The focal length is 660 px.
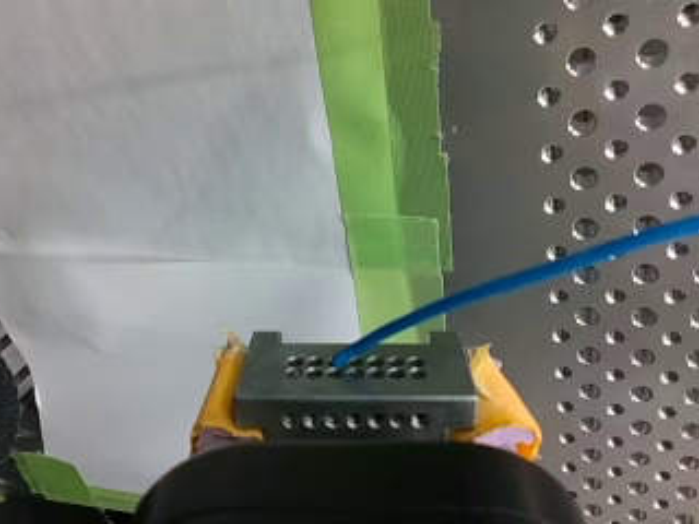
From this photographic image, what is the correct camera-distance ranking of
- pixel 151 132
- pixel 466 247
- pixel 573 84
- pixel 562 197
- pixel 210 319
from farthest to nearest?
pixel 210 319 → pixel 151 132 → pixel 466 247 → pixel 562 197 → pixel 573 84

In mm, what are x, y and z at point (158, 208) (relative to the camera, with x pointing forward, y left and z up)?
(310, 90, 25)

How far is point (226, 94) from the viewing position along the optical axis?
0.257 m

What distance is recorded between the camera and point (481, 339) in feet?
0.929

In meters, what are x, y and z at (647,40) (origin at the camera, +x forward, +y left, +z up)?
(0.200, -0.089, 0.066)

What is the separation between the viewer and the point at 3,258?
385 mm

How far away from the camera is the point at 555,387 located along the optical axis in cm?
28.6

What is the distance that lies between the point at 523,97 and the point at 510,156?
0.071 feet

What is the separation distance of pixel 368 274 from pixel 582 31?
0.124 metres

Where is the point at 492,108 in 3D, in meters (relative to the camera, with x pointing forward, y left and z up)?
(0.225, -0.048, 0.052)

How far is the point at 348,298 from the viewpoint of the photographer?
292 mm

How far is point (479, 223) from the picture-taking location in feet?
0.824

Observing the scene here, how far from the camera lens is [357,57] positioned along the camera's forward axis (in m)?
0.228

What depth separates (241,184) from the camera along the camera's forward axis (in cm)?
28.0

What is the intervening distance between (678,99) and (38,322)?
36.9cm

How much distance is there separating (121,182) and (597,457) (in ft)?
0.842

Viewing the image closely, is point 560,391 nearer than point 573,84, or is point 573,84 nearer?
point 573,84

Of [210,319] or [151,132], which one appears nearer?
[151,132]

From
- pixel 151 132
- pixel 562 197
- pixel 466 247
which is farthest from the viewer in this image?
pixel 151 132

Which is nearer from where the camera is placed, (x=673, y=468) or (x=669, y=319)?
(x=669, y=319)

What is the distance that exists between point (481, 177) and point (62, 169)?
0.205m

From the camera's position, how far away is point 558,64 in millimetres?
211

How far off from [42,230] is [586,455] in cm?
30.0
